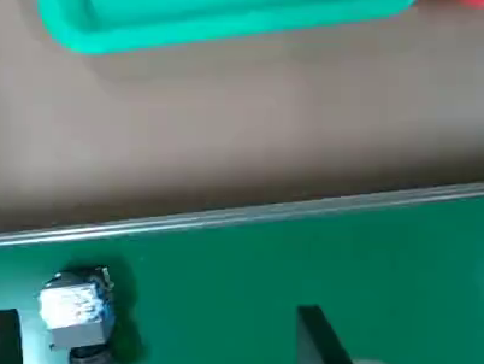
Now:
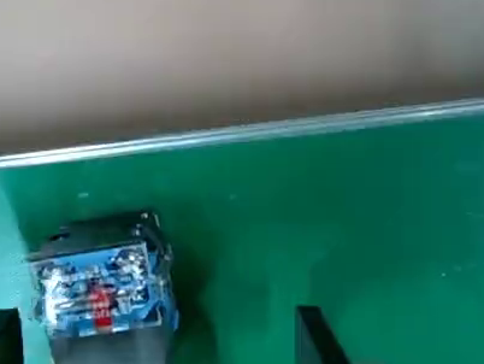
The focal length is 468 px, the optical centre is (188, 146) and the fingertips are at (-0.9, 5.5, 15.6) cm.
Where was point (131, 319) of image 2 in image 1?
[87, 319]
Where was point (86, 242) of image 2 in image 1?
[68, 283]
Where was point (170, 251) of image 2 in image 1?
[111, 287]
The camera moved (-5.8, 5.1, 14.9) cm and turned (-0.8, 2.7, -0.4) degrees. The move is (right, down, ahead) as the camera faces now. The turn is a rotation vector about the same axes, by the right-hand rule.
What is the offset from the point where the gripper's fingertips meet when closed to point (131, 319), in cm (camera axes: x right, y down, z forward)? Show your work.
In image 1: (87, 319)
Lens distortion: small
Corrected for the turn = (87, 319) rotated by (0.8, -2.7, 0.4) degrees = (63, 313)
Shift in x = 63 - 131 = -68 px
Pixels from centre = 63 - 188 = -125 px
Depth = (focal length * move right - pixels from centre * move ahead) / shift = (468 * (-5.8) - (-125) * 14.9) / (-68) = (-2714.4 - (-1862.5)) / (-68) = -851.9 / (-68) = 12.5 cm
Right of the camera = (x - centre x) * depth / focal length = (131 - 188) * 12.5 / 468 = -1.5 cm
Down from the camera = (y - centre y) * depth / focal length = (319 - 146) * 12.5 / 468 = 4.6 cm
Offset = (right, down, depth) - fingertips = (-1.5, 4.6, 12.5) - (-0.9, 5.5, 15.6) = (-0.6, -0.9, -3.1) cm
Is that point where the fingertips would close? maybe
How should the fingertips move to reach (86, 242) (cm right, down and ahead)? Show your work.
In image 1: (68, 283)
Lens distortion: small
Corrected for the turn = (68, 283) rotated by (0.8, -2.7, 0.4) degrees = (44, 277)
Shift in x = 44 - 86 = -42 px
Pixels from centre = 44 - 188 = -144 px
Depth = (focal length * move right - pixels from centre * move ahead) / shift = (468 * (-5.8) - (-144) * 14.9) / (-42) = (-2714.4 - (-2145.6)) / (-42) = -568.8 / (-42) = 13.5 cm
Right of the camera = (x - centre x) * depth / focal length = (86 - 188) * 13.5 / 468 = -2.9 cm
Down from the camera = (y - centre y) * depth / focal length = (242 - 146) * 13.5 / 468 = 2.8 cm
Offset = (right, down, depth) - fingertips = (-2.9, 2.8, 13.5) - (-0.9, 5.5, 15.6) = (-2.0, -2.7, -2.1) cm
Is that point where the fingertips would close? no
